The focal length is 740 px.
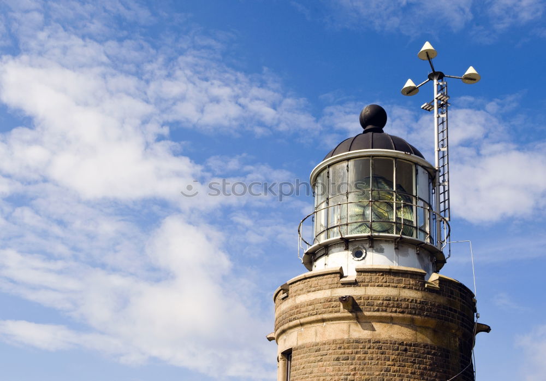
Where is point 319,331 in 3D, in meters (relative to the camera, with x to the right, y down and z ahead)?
(0.96, 2.93, 15.38)

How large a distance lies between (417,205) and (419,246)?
95cm

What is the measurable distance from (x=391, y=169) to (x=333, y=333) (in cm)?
399

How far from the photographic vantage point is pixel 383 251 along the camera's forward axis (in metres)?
15.8

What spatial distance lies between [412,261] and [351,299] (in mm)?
1814

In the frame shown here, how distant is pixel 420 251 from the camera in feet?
53.0

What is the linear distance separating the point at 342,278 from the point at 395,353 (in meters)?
1.90

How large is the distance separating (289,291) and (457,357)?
3812 mm

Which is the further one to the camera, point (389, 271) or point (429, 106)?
point (429, 106)

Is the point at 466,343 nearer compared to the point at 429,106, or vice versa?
the point at 466,343

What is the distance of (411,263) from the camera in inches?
626

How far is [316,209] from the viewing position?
1734 cm

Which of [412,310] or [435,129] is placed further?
[435,129]

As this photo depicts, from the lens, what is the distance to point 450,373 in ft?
49.2

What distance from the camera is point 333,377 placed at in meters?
14.7

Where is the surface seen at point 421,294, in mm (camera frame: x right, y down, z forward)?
(3052, 2139, 15141)

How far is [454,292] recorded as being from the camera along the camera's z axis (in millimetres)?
15578

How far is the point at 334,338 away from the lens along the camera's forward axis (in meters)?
15.1

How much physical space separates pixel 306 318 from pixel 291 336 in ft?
2.14

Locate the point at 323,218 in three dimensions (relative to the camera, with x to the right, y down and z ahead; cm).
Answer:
(116, 64, 1697)

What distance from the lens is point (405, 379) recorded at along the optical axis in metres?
14.4
